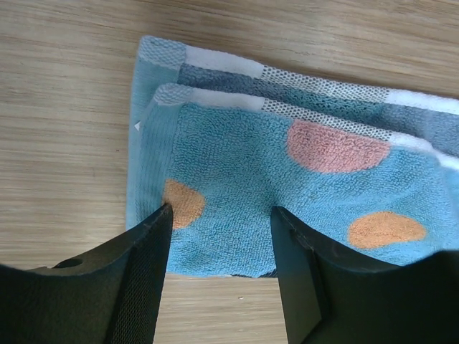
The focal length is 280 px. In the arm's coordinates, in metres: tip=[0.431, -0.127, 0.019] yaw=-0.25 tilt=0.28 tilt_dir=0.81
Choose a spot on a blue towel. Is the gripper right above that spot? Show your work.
Blue towel: pixel (226, 157)
Spot straight below the gripper: (223, 208)
Error right in the image ~ 0.000 m
Error up in the image ~ 0.035 m
Image right, in the arm's axes = (cos(yaw), sin(yaw)) = (cos(-0.25), sin(-0.25)) = (0.969, -0.247)
Image up, in the arm's axes = (-sin(yaw), cos(yaw)) = (0.247, 0.969)
Move = error right * image right + error up * image up = 0.000 * (0.969, -0.247) + 0.035 * (0.247, 0.969) = (0.009, 0.034) m
New position = tip + move = (0.431, -0.127) + (0.009, 0.034) = (0.440, -0.093) m
Length of the move = sqrt(0.009**2 + 0.034**2) = 0.035 m
Lined up (within 0.02 m)? 0.035 >= 0.02, so no
